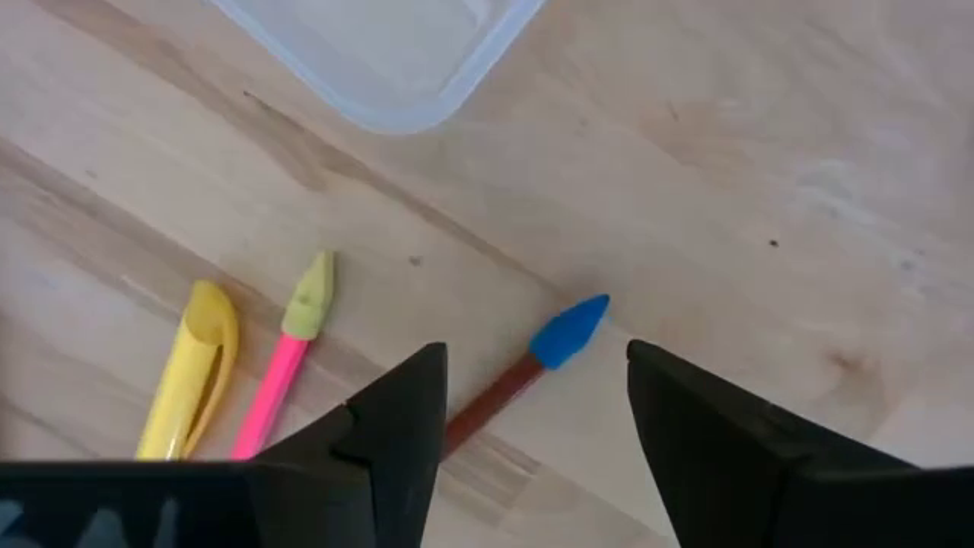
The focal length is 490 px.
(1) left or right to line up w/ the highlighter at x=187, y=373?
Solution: Left
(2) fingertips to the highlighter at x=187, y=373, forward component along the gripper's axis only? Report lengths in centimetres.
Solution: 1.8 centimeters
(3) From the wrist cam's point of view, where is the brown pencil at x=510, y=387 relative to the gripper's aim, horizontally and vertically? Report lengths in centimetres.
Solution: 0.5 centimeters left, then 2.2 centimeters down
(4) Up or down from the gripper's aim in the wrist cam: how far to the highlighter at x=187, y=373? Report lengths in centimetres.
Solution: 1.6 centimeters down
